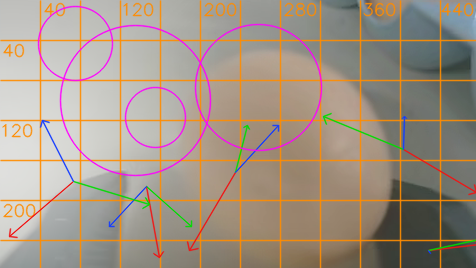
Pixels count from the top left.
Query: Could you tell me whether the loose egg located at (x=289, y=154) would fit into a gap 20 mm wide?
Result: nope
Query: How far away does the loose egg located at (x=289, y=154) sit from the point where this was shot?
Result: Along the camera's viewing axis, the loose egg located at (x=289, y=154) is 79 mm out.
